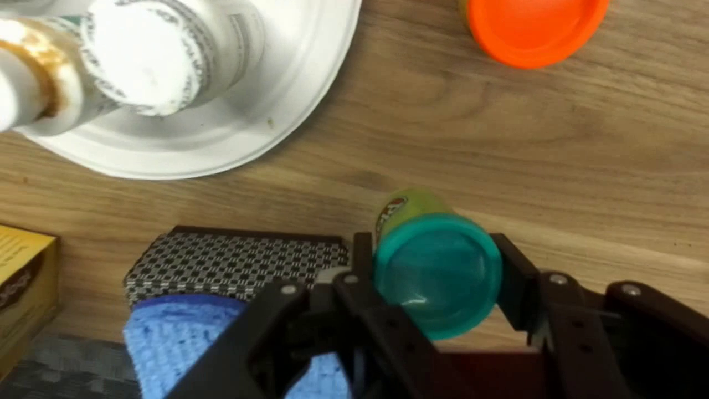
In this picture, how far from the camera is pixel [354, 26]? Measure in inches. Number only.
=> 7.4
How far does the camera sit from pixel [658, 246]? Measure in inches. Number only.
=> 10.4
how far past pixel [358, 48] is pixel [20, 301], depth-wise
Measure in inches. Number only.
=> 1.3
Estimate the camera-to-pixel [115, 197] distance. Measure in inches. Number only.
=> 10.0
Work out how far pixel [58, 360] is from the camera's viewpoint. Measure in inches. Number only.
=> 49.6
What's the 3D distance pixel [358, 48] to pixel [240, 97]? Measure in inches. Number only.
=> 2.6
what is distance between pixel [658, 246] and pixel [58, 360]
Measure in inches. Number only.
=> 61.7
